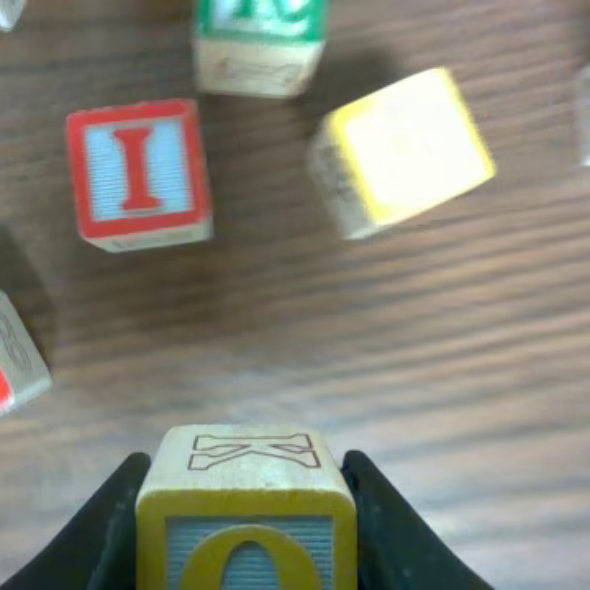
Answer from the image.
Planning a pinch grasp on the plain yellow cube at (402, 151): how wide is it? Measure in inches.
=> 1.2 inches
Let me know the length of the plain yellow cube at (402, 151). Measure in inches.
=> 1.7 inches
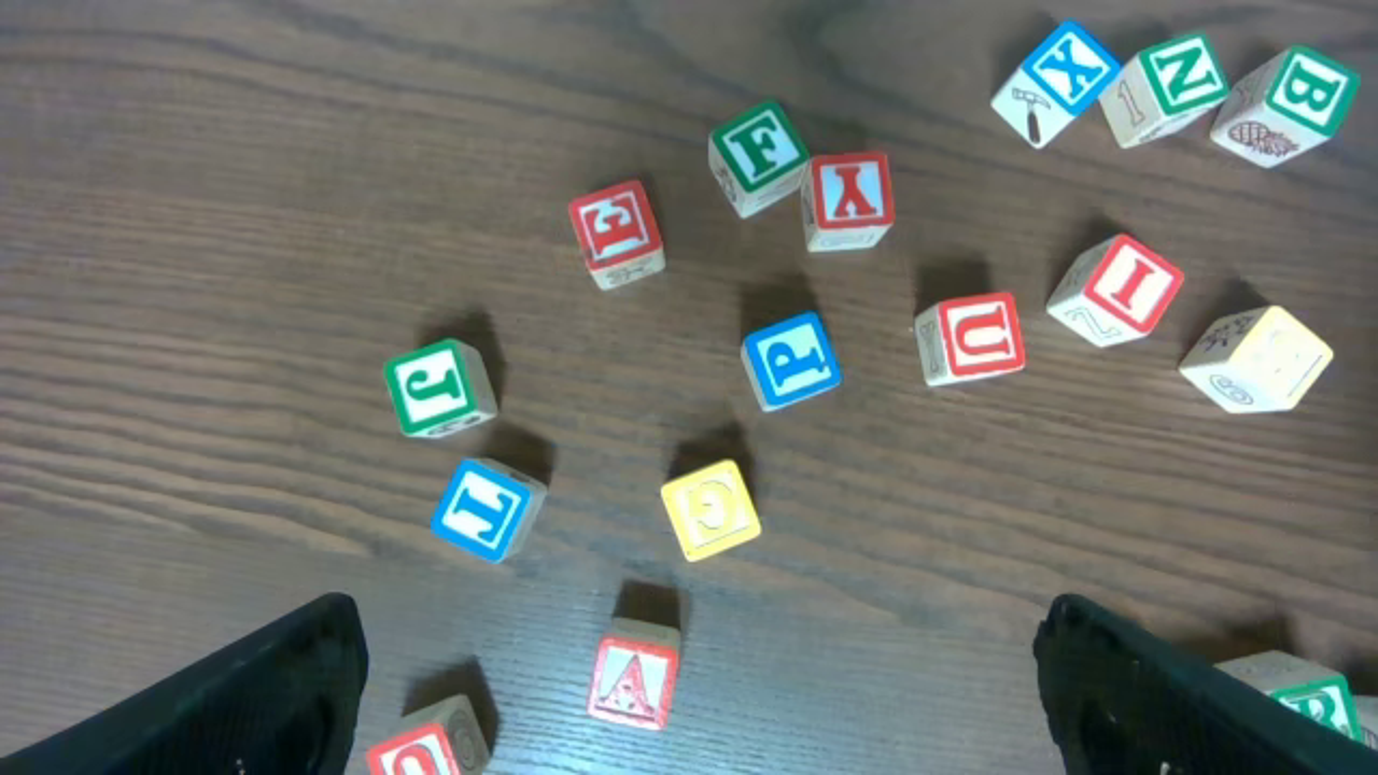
Planning a pinch grasp on the yellow cube at (707, 511): how wide is it? Measure in inches.
=> 1.2 inches
